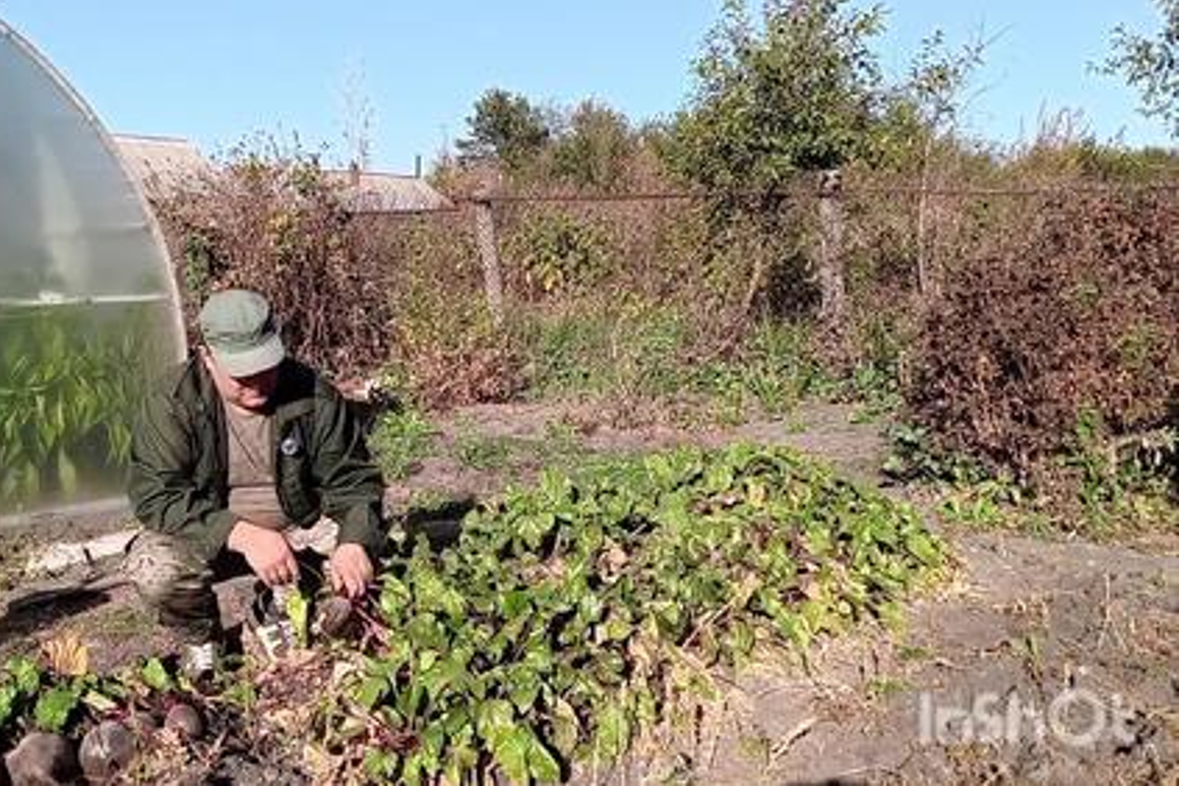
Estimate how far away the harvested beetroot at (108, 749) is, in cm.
336.7
